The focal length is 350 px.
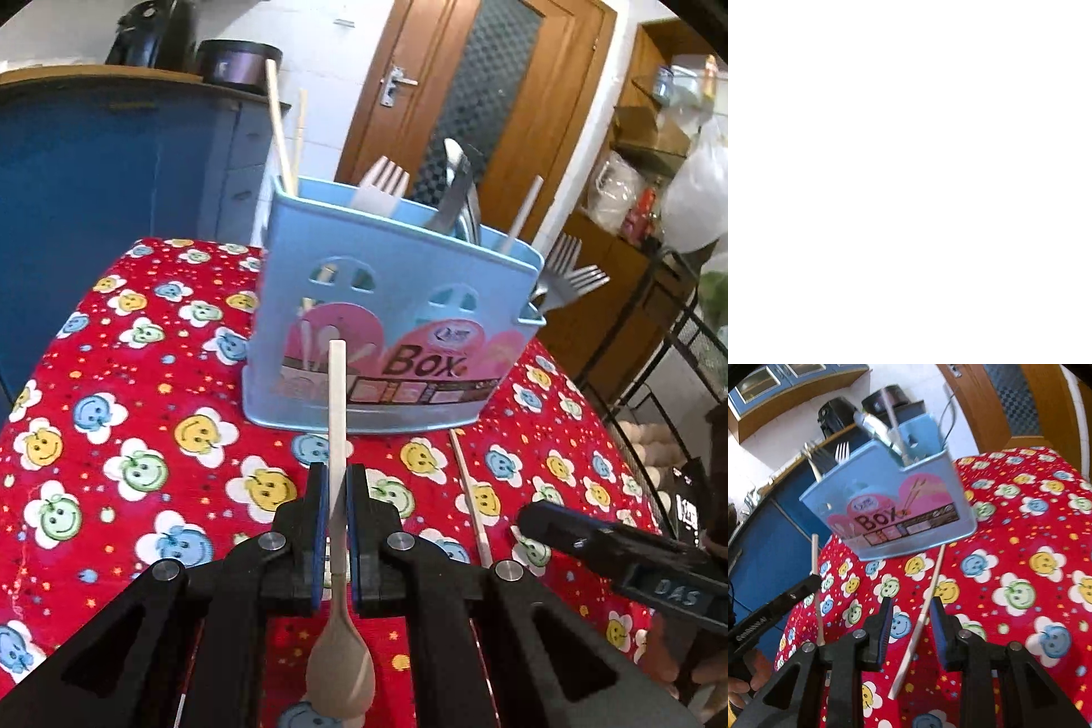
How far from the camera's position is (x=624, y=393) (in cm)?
67.8

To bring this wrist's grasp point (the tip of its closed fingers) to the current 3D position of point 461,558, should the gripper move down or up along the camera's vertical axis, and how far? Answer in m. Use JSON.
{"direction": "down", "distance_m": 0.073}

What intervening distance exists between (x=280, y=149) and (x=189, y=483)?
0.627 ft

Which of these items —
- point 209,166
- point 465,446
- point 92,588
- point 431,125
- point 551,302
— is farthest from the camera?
point 431,125

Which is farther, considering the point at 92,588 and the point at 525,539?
the point at 525,539

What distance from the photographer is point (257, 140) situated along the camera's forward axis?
1.03 metres

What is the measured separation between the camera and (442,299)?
0.572 ft

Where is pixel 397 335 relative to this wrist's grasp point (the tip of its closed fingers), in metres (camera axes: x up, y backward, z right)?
(0.057, -0.052, 0.027)

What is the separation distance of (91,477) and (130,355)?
103mm

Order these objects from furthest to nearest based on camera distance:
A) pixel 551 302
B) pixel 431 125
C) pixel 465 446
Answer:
pixel 431 125 → pixel 465 446 → pixel 551 302

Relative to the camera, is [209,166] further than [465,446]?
Yes

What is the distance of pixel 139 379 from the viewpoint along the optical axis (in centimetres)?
20.2

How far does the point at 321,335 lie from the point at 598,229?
1217 mm

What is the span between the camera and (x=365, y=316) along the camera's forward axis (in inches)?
6.70

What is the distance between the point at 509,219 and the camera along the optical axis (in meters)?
1.29

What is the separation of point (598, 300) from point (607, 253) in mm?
167

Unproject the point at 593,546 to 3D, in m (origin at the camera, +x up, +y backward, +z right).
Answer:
(-0.082, -0.118, 0.109)

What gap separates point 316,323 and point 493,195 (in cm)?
138.3

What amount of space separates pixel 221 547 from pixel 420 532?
0.371 ft

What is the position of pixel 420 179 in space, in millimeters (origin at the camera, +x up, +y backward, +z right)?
(737, -1231, 231)

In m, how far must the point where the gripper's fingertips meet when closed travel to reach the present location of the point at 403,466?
0.10

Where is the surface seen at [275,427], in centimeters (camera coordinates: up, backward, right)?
(-4.0, -21.3, -5.6)

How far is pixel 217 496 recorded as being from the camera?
6.45 inches

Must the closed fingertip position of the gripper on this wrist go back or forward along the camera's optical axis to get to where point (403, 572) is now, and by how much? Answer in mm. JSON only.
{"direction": "back", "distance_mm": 57}

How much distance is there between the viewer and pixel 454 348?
19.7 centimetres

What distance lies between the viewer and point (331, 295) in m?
0.16

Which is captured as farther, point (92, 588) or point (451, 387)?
point (451, 387)
